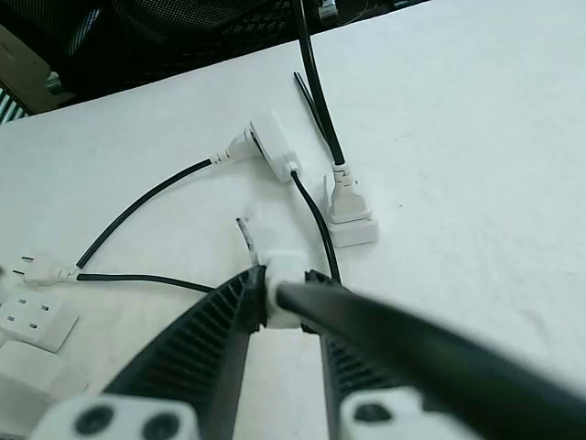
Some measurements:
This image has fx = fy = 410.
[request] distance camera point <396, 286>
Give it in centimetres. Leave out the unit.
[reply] 23.6
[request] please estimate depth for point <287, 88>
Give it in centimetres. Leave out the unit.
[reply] 35.7
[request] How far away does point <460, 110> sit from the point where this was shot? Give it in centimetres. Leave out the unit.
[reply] 29.1
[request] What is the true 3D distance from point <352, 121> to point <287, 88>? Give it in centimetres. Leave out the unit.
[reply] 7.5
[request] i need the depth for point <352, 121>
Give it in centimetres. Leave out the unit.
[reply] 31.5
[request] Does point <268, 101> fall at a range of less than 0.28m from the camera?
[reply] no
